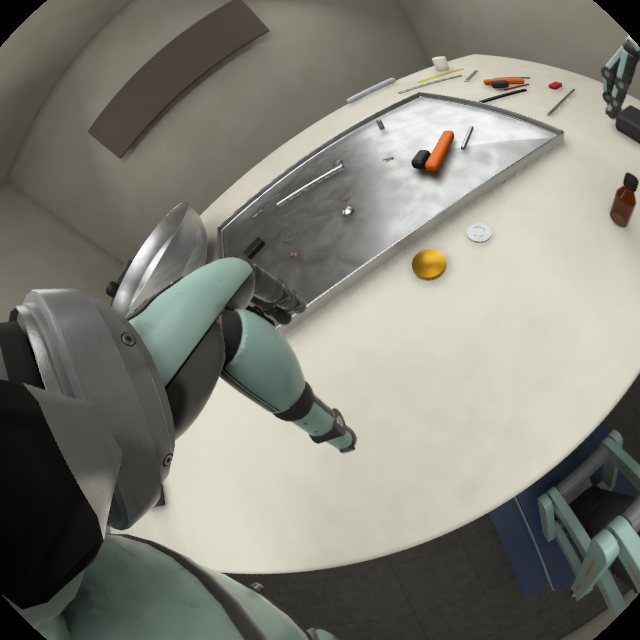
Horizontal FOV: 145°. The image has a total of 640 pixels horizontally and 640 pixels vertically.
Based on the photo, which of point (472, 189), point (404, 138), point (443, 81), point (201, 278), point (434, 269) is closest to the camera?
point (201, 278)

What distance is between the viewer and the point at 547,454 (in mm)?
178

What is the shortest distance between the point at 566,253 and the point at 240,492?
0.67 metres

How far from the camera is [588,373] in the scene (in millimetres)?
181

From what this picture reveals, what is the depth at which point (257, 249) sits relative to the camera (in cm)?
62.8

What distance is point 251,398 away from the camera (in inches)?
3.85

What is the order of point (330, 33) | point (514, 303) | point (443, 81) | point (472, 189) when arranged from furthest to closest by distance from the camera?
point (330, 33) → point (443, 81) → point (472, 189) → point (514, 303)

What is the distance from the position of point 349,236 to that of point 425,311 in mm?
227

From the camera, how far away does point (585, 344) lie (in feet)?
0.64

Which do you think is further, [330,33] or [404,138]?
[330,33]

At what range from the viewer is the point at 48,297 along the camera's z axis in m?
0.03

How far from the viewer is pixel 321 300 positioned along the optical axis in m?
0.43

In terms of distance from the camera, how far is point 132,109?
1.08 m

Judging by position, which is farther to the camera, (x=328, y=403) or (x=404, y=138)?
(x=404, y=138)

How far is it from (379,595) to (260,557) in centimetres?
91.0

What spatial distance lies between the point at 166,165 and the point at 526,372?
2.57 meters

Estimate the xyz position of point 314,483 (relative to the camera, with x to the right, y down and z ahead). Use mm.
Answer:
(-8, 235, 312)

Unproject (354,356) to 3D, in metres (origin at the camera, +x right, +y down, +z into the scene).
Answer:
(0.051, 0.054, 0.373)

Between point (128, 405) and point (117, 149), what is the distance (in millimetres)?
2471

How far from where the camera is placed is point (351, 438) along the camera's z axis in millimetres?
141

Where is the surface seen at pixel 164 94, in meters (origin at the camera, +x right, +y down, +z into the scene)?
(-1.192, -1.729, 1.122)

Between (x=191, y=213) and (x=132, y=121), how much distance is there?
1695mm

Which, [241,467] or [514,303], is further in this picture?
[241,467]
